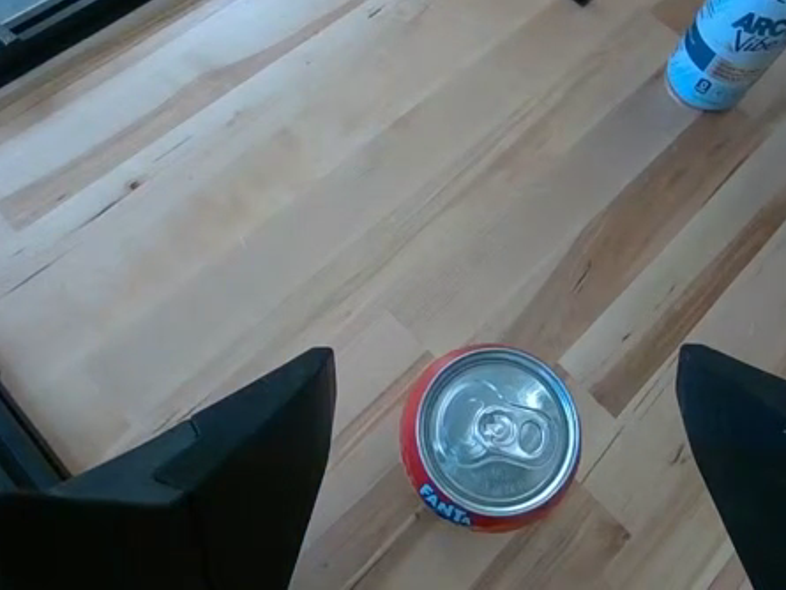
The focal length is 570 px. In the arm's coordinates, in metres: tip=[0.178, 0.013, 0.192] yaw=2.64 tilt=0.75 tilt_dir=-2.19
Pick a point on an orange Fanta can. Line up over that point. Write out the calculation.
Orange Fanta can: at (488, 435)
Where the gripper would land: (461, 434)
Gap right in the image ≈ 0.009 m
Gap up in the image ≈ 0.000 m
Image right, in the arm's axes = (cos(yaw), sin(yaw)) = (cos(2.64), sin(2.64)) = (-0.877, 0.481)
Image up, in the arm's axes = (-sin(yaw), cos(yaw)) = (-0.481, -0.877)
Move = gap right × image right + gap up × image up = 0.009 × (-0.877, 0.481) + 0.000 × (-0.481, -0.877) = (-0.008, 0.004) m
Target = tip + move = (0.178, 0.013) + (-0.008, 0.004) = (0.170, 0.017) m
Length of the move = √((-0.008)² + 0.004²) = 0.009 m
Lined up before moving (within 0.02 m)? 0.009 < 0.02, so yes
